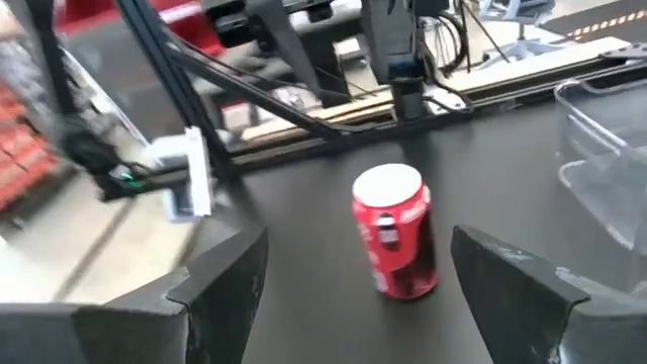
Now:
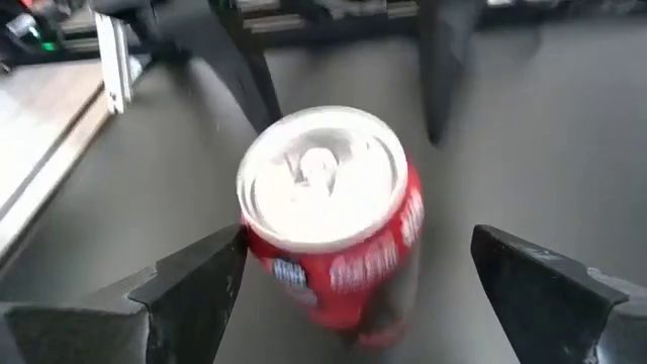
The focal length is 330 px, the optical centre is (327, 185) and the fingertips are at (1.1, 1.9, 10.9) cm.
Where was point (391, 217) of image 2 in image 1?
[415, 193]
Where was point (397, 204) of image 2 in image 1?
[418, 190]
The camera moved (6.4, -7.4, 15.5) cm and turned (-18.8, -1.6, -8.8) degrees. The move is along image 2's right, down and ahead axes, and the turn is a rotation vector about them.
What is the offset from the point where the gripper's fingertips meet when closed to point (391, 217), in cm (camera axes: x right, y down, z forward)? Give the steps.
Match in image 1: (415, 193)
Lens distortion: small
With the camera's turn undone = (415, 193) rotated by (18.8, 1.6, 8.8) degrees = (435, 97)
Parallax in y = 97 - 217 = -120 px
Pixels from centre = 97 - 185 = -88 px
Depth = (focal length × move down - pixels from centre × move ahead) / parallax = (330 × (-7.4) - (-88) × 15.5) / (-120) = (-2442 - (-1364)) / (-120) = -1078 / (-120) = 9.0 cm
Right of the camera = (x - centre x) × depth / focal length = (391 - 327) × 9.0 / 330 = 1.7 cm
Down from the camera = (y - centre y) × depth / focal length = (217 - 185) × 9.0 / 330 = 0.9 cm
From the fingertips = (right, down, depth) - fingertips = (1.7, 0.9, 9.0) - (1.1, 1.9, 10.9) = (0.6, -1.0, -1.9) cm
Between the fingers? maybe
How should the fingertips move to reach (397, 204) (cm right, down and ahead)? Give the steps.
Match in image 1: (418, 190)
Lens distortion: small
With the camera's turn undone = (418, 190) rotated by (18.8, 1.6, 8.8) degrees = (439, 94)
Parallax in y = 94 - 204 = -110 px
Pixels from centre = 94 - 185 = -91 px
Depth = (focal length × move down - pixels from centre × move ahead) / parallax = (330 × (-7.4) - (-91) × 15.5) / (-110) = (-2442 - (-1410.5)) / (-110) = -1031.5 / (-110) = 9.4 cm
Right of the camera = (x - centre x) × depth / focal length = (397 - 327) × 9.4 / 330 = 2.0 cm
Down from the camera = (y - centre y) × depth / focal length = (204 - 185) × 9.4 / 330 = 0.5 cm
From the fingertips = (right, down, depth) - fingertips = (2.0, 0.5, 9.4) - (1.1, 1.9, 10.9) = (0.9, -1.4, -1.5) cm
Between the fingers? maybe
